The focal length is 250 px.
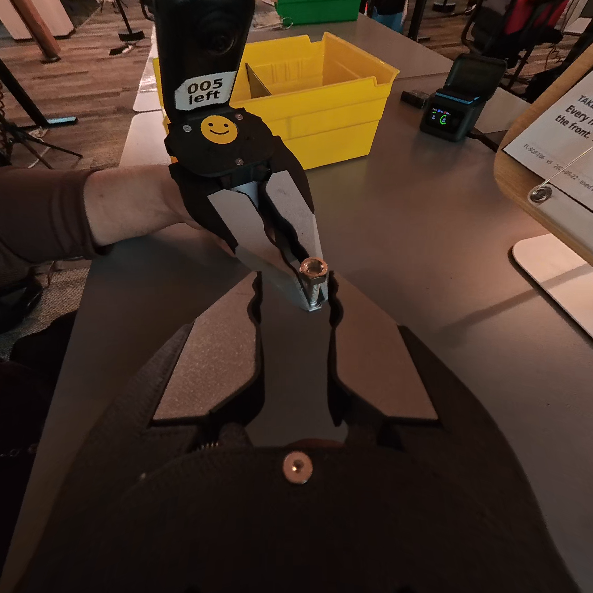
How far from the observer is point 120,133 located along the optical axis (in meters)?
2.093

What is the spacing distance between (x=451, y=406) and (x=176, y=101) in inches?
8.64

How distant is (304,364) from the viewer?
8.36 inches

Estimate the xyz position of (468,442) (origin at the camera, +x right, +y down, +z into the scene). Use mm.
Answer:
(40, 34, 58)

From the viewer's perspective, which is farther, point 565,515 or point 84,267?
point 84,267

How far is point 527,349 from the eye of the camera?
0.701 feet

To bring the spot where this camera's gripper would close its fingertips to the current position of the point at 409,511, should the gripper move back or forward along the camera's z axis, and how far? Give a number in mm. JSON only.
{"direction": "back", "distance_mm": 109}

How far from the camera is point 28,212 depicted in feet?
0.824

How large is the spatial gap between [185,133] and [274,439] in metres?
0.227

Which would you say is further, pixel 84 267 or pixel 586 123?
pixel 84 267

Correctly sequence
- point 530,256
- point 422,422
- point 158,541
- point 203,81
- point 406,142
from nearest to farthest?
point 158,541
point 422,422
point 203,81
point 530,256
point 406,142

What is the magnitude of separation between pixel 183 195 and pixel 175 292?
12.1 cm

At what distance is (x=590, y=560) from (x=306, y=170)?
442 millimetres

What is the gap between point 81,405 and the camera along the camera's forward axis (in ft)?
0.651

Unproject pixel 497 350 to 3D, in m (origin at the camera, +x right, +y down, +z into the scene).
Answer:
(0.173, 0.047, 0.214)

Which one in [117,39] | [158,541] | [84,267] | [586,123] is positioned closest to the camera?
[158,541]

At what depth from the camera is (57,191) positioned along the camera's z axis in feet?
0.819

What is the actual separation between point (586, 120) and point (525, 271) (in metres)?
0.133

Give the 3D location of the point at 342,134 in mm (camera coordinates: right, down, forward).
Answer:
(63, -223, 343)

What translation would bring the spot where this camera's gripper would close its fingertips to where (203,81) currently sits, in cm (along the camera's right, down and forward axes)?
(-5.7, -11.9, 0.0)

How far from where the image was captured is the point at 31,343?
420mm

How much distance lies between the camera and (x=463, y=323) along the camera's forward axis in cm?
22.9

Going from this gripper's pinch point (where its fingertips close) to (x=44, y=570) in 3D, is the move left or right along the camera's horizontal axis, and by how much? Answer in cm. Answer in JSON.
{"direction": "left", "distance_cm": 4.0}

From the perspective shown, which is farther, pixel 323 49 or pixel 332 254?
pixel 323 49

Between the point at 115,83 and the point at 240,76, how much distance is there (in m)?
3.625

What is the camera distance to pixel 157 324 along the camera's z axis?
237mm

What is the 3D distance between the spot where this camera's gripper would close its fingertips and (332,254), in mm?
138
